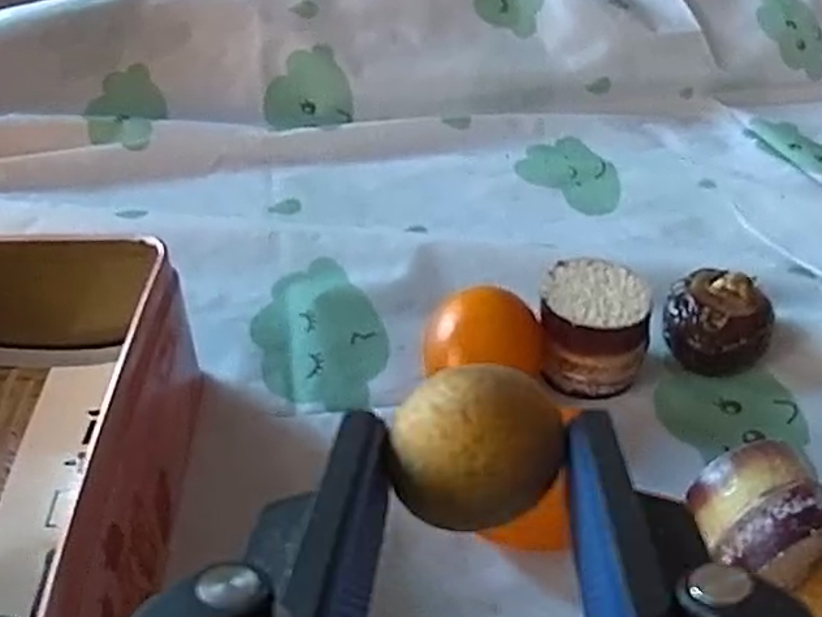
1. Is the small round tan-green fruit @ 479,434's width under 3.7 cm?
(A) Yes (B) No
A
2. Report the depth value at the small round tan-green fruit @ 479,434.
(A) 19 cm (B) 11 cm (C) 6 cm
B
